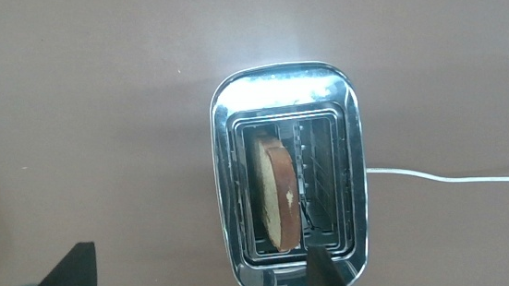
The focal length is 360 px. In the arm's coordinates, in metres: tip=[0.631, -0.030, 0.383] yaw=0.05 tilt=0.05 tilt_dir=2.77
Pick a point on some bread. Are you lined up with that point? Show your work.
Bread: pixel (274, 170)
Going straight down, the gripper lands at: (225, 161)
Offset right in the picture ≈ 0.046 m
Offset up in the picture ≈ 0.002 m
Picture right, in the arm's axes = (cos(yaw), sin(yaw)) = (cos(0.05), sin(0.05)) = (0.999, 0.050)
Picture up, in the arm's axes = (-sin(yaw), cos(yaw)) = (-0.050, 0.999)
Move = offset right × picture right + offset up × picture up = 0.046 × (0.999, 0.050) + 0.002 × (-0.050, 0.999) = (0.046, 0.004) m
New position = tip + move = (0.631, -0.030) + (0.046, 0.004) = (0.677, -0.026) m
Distance to move = √(0.046² + 0.004²) = 0.046 m
Lined up (within 0.02 m)? 0.046 ≥ 0.02, so no
